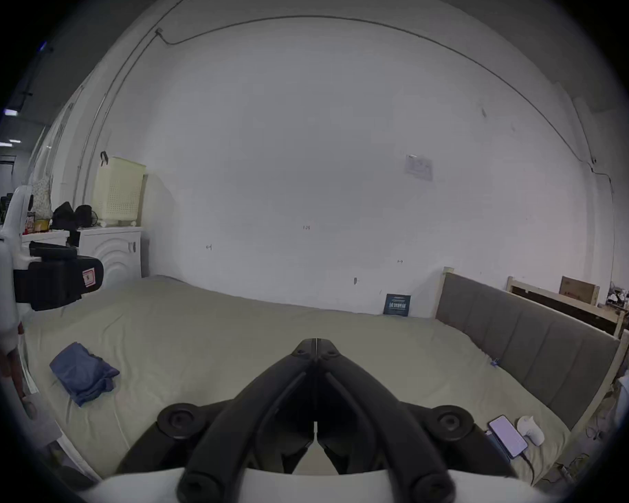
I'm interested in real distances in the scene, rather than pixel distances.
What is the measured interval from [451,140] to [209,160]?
1.744m

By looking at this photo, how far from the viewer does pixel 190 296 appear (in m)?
0.952

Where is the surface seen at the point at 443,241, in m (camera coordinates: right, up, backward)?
(0.863, 0.075, -1.128)

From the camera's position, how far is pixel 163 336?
0.531m

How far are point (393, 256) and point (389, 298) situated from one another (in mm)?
269

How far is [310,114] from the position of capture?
3.610 feet

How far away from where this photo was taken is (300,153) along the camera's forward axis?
1126 millimetres

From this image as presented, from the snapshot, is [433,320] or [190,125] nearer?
[433,320]

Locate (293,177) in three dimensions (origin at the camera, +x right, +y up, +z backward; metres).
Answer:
(-0.133, 0.456, -1.140)

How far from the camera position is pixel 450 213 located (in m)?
1.110

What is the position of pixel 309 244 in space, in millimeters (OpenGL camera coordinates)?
(-30, 42, -1166)

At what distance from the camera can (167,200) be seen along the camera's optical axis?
46.64 inches

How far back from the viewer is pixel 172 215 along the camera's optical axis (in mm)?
1192

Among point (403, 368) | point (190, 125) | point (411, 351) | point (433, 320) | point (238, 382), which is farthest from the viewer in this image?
point (190, 125)

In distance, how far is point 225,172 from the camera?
1152 millimetres

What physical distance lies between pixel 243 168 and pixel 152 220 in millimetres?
891

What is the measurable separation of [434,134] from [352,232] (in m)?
0.957

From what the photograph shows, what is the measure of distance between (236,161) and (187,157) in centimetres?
44.5

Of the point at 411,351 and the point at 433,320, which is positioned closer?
the point at 411,351

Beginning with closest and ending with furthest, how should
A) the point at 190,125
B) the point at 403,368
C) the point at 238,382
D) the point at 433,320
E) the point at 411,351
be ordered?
1. the point at 238,382
2. the point at 403,368
3. the point at 411,351
4. the point at 433,320
5. the point at 190,125

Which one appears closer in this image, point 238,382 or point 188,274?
point 238,382

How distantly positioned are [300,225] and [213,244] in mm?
597

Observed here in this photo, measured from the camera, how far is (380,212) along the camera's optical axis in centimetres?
113.4
